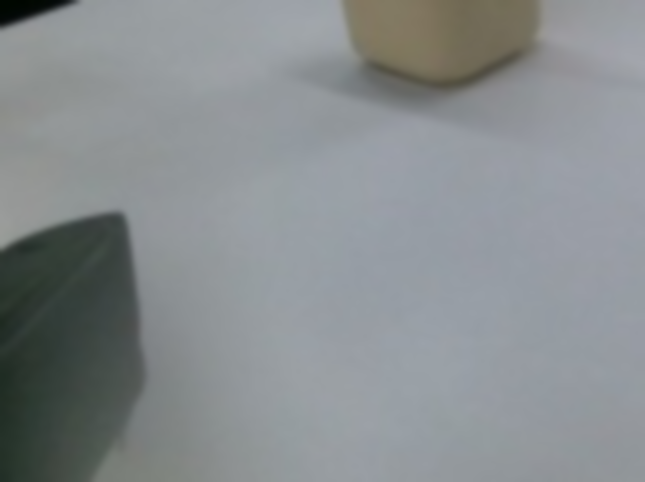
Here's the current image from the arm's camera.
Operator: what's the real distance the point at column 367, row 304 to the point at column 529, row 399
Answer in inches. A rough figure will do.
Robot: The distance is about 3in.
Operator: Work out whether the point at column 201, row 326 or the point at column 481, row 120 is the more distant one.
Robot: The point at column 481, row 120, I'd say.
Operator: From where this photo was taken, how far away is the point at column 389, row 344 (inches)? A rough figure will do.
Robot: That's 10in.
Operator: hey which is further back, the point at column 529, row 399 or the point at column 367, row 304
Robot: The more distant is the point at column 367, row 304.
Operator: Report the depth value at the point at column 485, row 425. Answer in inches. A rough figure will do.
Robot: Around 8in.
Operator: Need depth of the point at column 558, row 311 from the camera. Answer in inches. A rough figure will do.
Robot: Its depth is about 10in.
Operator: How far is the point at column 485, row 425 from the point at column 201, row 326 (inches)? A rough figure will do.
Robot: Straight line: 4in.
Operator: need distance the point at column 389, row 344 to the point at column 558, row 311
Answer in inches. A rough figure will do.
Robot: That's roughly 2in.
